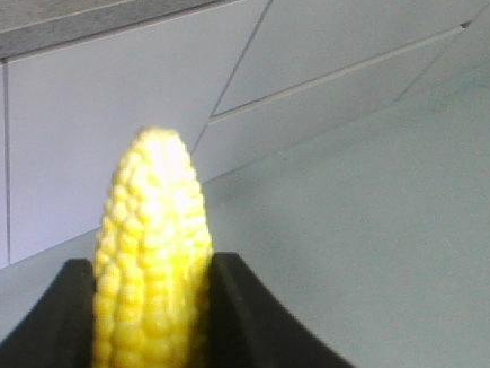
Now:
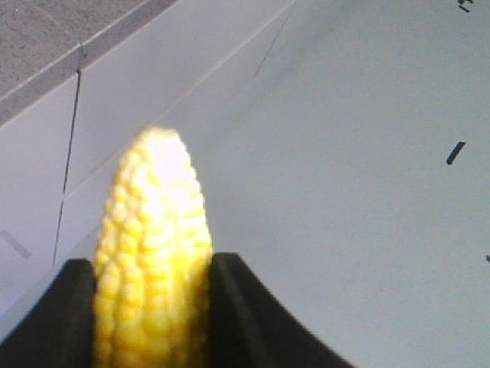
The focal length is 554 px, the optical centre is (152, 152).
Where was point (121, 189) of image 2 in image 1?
moved
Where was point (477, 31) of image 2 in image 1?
out of view
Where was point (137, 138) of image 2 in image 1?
moved
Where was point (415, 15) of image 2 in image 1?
out of view
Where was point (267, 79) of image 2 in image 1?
[404, 118]
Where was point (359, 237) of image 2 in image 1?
[454, 291]
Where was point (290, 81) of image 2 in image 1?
[426, 127]
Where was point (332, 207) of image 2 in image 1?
[435, 253]
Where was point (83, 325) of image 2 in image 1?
on the gripper
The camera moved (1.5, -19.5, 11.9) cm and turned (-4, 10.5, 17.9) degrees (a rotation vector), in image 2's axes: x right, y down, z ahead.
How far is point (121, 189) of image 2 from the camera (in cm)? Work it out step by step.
Match in image 1: it moved, so can't triangulate
Estimated depth ≈ 11.6 cm
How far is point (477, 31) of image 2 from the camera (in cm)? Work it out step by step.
Match in image 1: out of view, so can't triangulate
Estimated depth ≈ 211.8 cm
